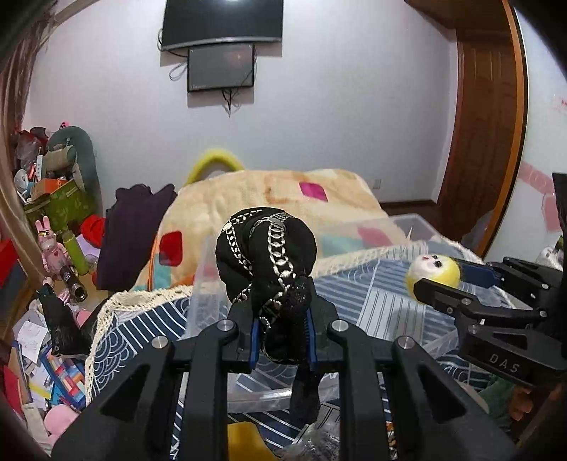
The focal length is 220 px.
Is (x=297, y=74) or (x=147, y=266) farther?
(x=297, y=74)

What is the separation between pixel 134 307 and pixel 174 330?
7.4cm

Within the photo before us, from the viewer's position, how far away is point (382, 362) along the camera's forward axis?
62 millimetres

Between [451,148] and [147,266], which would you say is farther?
[451,148]

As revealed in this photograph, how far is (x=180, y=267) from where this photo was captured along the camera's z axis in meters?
0.470

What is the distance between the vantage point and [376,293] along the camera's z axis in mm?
229

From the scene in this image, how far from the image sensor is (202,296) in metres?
0.154

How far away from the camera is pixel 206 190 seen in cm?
63.5

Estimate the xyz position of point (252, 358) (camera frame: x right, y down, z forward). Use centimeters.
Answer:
(-1.1, 4.5, 6.5)

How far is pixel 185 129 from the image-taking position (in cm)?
115.8

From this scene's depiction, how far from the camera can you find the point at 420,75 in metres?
1.226

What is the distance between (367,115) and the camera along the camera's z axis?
4.493 feet

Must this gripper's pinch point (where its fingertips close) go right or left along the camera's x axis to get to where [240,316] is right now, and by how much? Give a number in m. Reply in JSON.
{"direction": "left", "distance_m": 0.019}

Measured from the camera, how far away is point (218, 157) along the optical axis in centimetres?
128.5

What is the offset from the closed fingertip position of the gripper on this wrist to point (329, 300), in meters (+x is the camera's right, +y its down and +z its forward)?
(0.050, 0.043, 0.097)

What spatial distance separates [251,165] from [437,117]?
178.2 centimetres

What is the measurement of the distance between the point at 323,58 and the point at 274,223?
1.503 meters

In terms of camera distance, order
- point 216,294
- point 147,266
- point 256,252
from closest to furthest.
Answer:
1. point 256,252
2. point 216,294
3. point 147,266

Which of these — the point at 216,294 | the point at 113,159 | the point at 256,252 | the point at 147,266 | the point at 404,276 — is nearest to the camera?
the point at 256,252

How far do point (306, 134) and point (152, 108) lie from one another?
1.032 meters

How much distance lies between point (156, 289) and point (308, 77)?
4.593 ft

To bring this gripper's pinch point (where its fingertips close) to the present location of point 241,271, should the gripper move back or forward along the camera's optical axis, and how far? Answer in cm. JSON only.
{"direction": "back", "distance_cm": 1.9}

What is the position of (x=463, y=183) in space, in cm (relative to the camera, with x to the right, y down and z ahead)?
(171.5, -43.6, 152.2)

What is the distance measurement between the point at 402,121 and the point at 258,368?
191.7 cm

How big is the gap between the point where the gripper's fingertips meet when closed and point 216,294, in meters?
0.099

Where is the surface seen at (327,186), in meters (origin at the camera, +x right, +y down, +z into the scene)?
(0.150, -0.146, 0.725)

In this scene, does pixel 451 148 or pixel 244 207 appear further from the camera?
pixel 451 148
